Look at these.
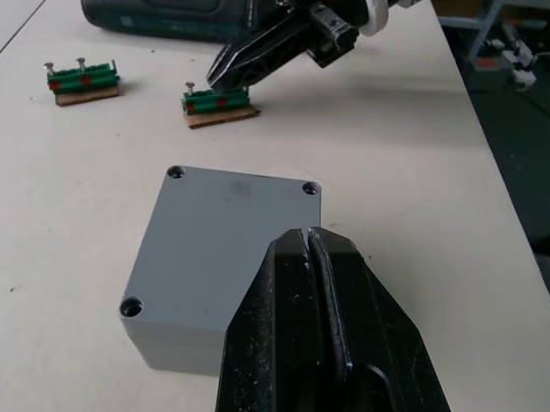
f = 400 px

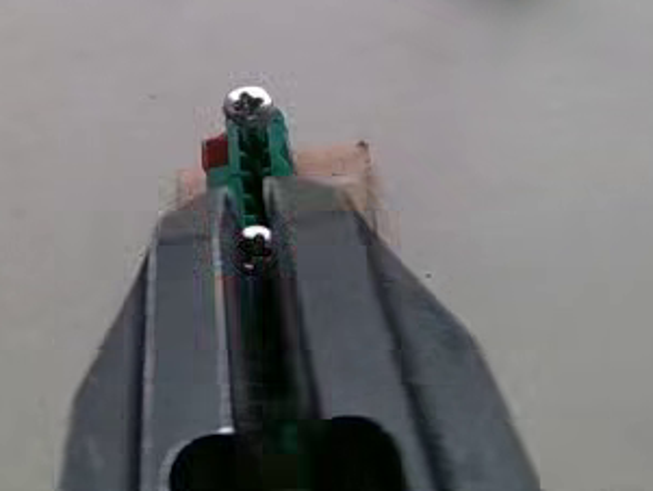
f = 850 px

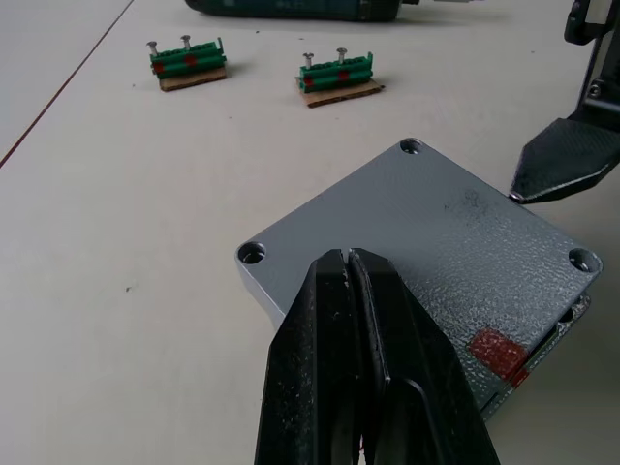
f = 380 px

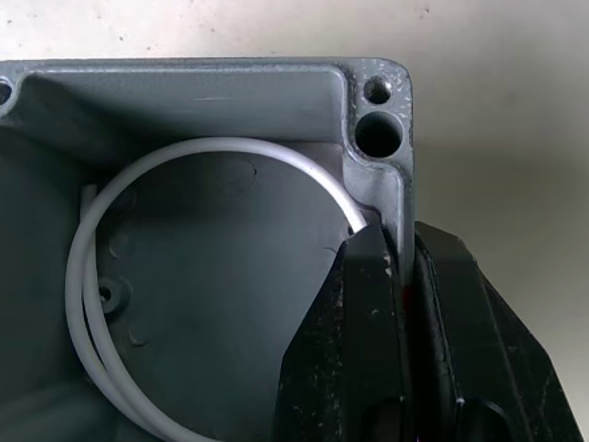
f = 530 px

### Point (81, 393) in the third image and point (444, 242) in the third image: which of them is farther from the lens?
Of point (81, 393) in the third image and point (444, 242) in the third image, the one sitting further away is point (81, 393) in the third image.

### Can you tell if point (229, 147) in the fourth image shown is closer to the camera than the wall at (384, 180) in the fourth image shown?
No

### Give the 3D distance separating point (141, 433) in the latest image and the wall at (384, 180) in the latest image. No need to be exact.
Measured in 3D, the distance from point (141, 433) in the latest image to the wall at (384, 180) in the latest image is 68 mm.

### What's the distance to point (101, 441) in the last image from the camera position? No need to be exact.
By my estimate, point (101, 441) in the last image is 102 mm from the camera.

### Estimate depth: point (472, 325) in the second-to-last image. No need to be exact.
The depth at point (472, 325) in the second-to-last image is 99 mm.

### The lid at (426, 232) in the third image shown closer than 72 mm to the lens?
No

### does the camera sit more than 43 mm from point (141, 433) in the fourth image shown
Yes

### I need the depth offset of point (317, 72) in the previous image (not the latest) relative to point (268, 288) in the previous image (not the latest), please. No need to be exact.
From the viewpoint, point (317, 72) in the previous image (not the latest) is farther than point (268, 288) in the previous image (not the latest) by approximately 117 mm.

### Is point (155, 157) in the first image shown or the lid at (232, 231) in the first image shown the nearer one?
Of point (155, 157) in the first image shown and the lid at (232, 231) in the first image shown, nearest the camera position is the lid at (232, 231) in the first image shown.

